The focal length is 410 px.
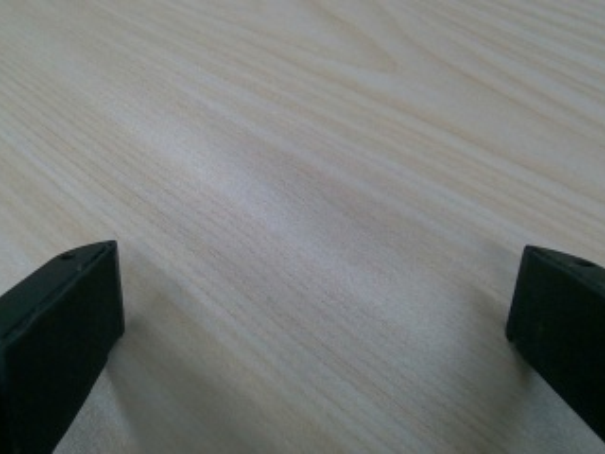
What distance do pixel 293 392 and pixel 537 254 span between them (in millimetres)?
57

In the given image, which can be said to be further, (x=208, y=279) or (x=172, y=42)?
(x=172, y=42)

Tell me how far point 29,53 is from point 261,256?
0.372 ft

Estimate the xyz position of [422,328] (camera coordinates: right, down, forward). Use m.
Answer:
(0.029, 0.024, 0.101)

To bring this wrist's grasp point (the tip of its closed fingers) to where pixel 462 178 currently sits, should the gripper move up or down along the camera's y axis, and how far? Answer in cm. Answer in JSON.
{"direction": "up", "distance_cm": 2.0}

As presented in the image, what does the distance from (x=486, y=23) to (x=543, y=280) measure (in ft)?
0.380

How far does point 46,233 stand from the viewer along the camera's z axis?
10.7 cm

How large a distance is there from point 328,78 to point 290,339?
0.087 m

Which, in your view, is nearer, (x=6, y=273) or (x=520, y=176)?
(x=6, y=273)

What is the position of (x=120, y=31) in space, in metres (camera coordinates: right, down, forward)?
(-0.066, -0.071, 0.144)

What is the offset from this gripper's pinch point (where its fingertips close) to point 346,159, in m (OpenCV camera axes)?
(0.012, -0.026, 0.010)

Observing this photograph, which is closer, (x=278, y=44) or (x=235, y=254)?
(x=235, y=254)

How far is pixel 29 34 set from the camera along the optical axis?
0.463 feet

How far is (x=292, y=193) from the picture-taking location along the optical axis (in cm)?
11.6

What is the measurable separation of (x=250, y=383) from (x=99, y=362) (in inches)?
1.35

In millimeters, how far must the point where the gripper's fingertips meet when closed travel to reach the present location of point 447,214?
40

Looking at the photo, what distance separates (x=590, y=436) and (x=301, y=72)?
0.124 m

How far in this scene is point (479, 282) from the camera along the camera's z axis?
10.7 centimetres

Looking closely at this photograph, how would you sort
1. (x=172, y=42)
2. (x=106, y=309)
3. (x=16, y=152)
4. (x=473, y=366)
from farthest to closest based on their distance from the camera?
(x=172, y=42) > (x=16, y=152) > (x=473, y=366) > (x=106, y=309)

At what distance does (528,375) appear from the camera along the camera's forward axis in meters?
0.098

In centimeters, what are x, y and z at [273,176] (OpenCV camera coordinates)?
(-0.9, -1.4, 11.9)

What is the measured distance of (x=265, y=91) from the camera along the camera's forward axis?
13.4 centimetres

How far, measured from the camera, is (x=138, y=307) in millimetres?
99

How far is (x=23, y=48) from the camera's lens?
0.453 feet

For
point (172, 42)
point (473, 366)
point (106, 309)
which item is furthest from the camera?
point (172, 42)

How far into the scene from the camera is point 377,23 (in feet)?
0.498

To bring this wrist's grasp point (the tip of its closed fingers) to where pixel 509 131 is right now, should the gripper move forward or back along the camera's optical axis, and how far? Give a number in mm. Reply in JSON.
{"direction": "forward", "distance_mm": 19}
